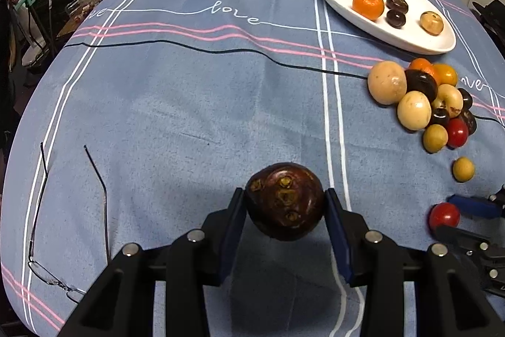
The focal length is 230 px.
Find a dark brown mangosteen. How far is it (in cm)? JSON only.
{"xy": [285, 201], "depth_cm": 10.8}
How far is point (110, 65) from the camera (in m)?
0.194
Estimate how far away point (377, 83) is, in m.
0.205
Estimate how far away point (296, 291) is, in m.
0.129
